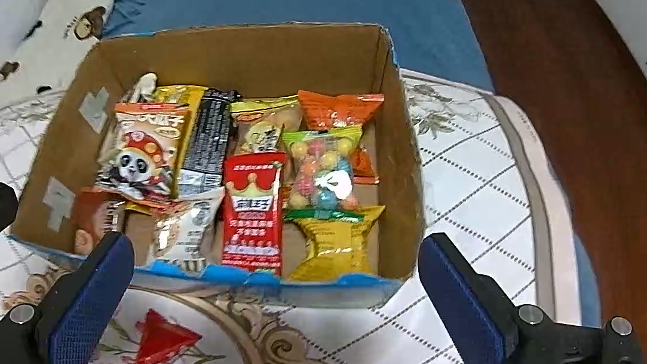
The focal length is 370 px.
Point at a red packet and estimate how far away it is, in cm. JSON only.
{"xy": [254, 211], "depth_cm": 32.2}
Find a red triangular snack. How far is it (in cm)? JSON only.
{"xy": [161, 343], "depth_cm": 28.1}
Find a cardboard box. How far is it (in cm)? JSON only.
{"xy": [406, 146], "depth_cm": 27.4}
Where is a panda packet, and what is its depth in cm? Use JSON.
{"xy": [143, 158], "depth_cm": 33.3}
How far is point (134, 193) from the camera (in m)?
0.327
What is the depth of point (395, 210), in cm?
28.3
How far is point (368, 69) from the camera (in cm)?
38.3
